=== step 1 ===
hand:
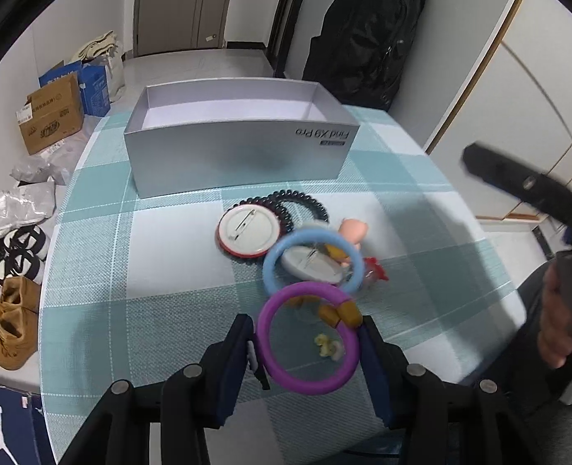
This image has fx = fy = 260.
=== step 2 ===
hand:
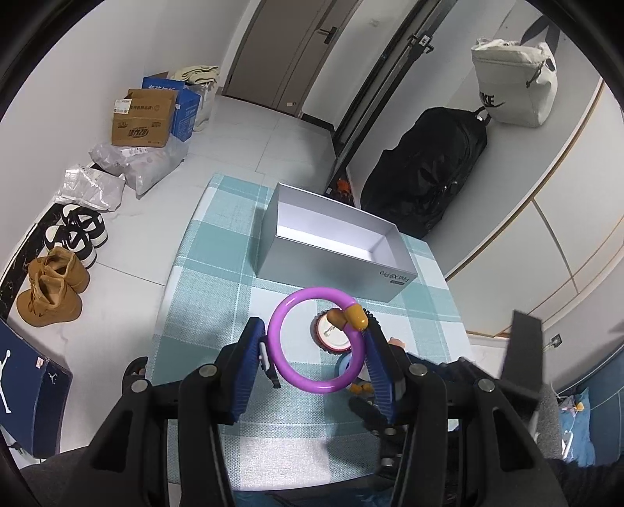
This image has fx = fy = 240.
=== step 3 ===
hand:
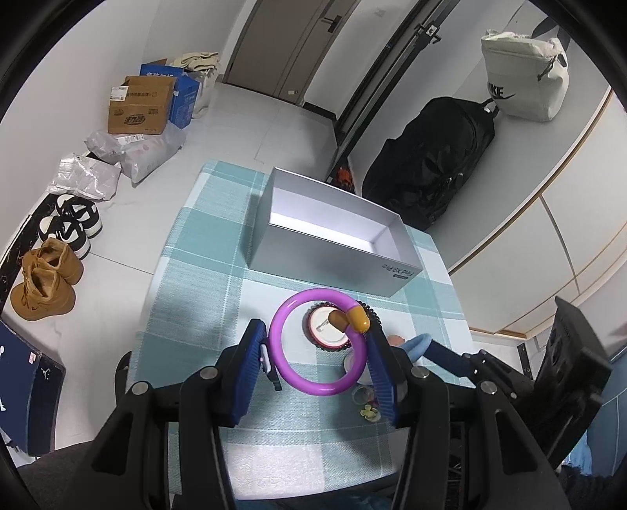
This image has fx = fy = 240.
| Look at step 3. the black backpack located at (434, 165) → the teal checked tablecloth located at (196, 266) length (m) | 0.540 |
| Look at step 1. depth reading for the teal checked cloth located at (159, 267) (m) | 0.153 |
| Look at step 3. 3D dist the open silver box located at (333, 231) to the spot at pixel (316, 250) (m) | 0.114 |
